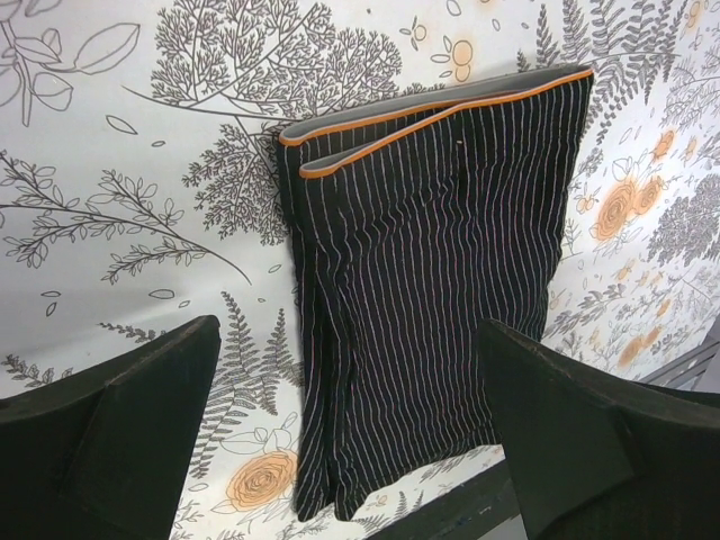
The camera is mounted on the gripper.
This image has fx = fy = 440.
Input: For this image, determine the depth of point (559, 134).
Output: 21.1 centimeters.
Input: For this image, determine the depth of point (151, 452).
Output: 10.0 centimeters.
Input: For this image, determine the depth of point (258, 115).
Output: 14.9 centimeters.
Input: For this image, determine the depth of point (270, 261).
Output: 17.7 centimeters.
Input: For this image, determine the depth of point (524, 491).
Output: 11.1 centimeters.
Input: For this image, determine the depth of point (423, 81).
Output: 17.8 centimeters.
